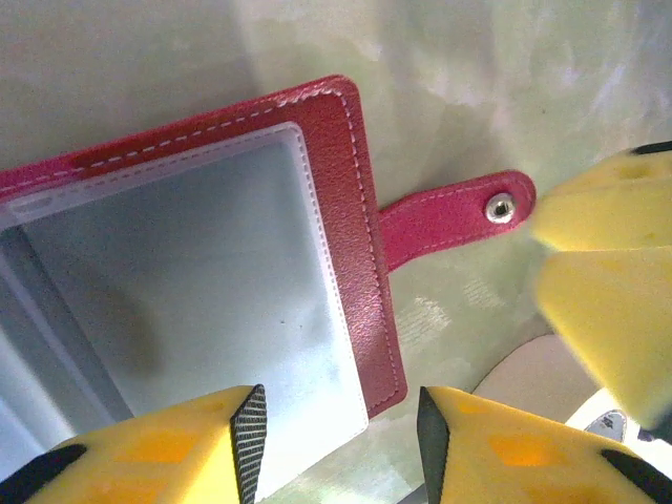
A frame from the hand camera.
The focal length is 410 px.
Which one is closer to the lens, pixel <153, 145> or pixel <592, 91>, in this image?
pixel <153, 145>
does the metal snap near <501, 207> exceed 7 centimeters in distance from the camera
Yes.
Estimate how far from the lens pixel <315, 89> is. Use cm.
8.7
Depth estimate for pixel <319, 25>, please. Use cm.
9.5
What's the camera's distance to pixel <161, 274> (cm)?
8.4
